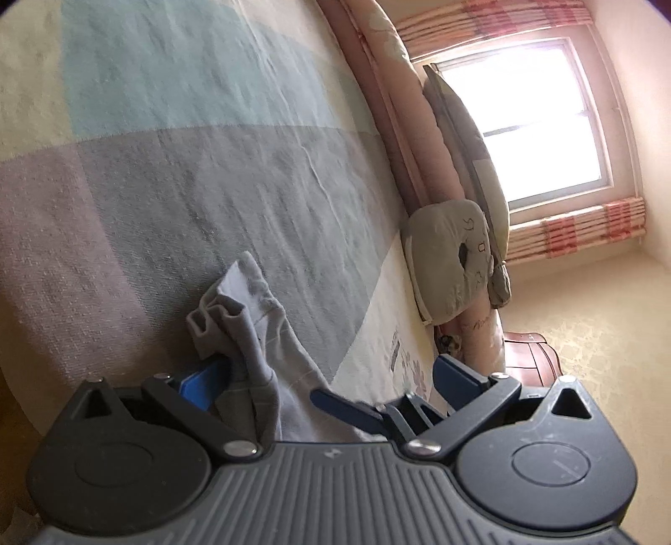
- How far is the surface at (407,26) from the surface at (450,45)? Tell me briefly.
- Close to 0.365 metres.
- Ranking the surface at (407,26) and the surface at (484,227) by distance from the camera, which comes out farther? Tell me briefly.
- The surface at (407,26).
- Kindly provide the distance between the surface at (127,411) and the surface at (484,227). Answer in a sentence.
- It's about 0.907 metres.
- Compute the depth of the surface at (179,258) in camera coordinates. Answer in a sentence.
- The depth is 0.153 metres.
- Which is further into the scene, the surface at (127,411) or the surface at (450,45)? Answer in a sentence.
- I think the surface at (450,45).
